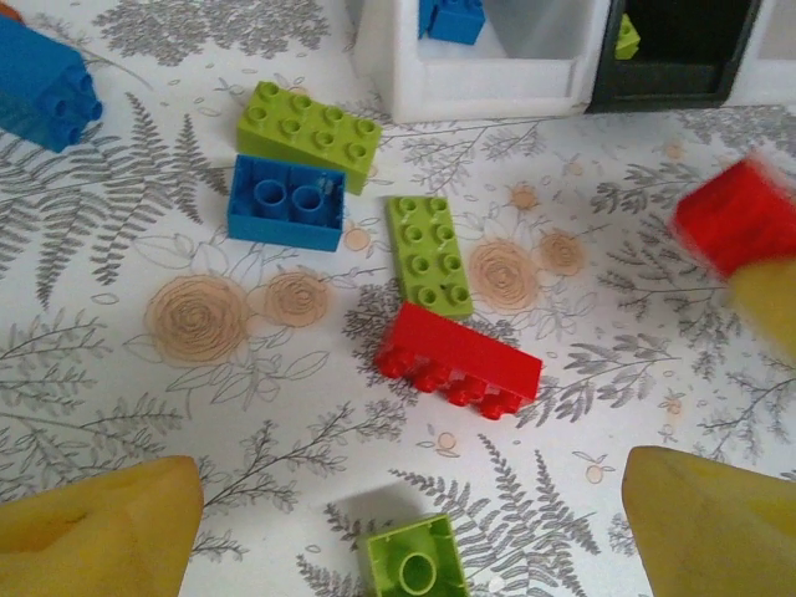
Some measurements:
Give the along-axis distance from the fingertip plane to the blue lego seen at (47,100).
Still 13.3 cm.
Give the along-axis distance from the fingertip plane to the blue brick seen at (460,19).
Still 26.9 cm.
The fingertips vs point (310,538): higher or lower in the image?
The fingertips are higher in the image.
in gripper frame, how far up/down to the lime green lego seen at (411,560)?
It's 8.8 cm down in the gripper's frame.
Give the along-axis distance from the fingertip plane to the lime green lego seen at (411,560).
Still 4.5 cm.
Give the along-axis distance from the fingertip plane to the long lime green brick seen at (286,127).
Still 16.6 cm.
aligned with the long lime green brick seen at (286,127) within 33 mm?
Nope
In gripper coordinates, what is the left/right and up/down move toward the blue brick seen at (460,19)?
Move 3.3 cm to the right and 9.7 cm up.
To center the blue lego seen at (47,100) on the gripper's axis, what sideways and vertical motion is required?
Aligning the claw with the blue lego seen at (47,100) in the tool frame takes 14.1 cm to the left and 6.0 cm up.
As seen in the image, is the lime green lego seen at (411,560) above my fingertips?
Nope.
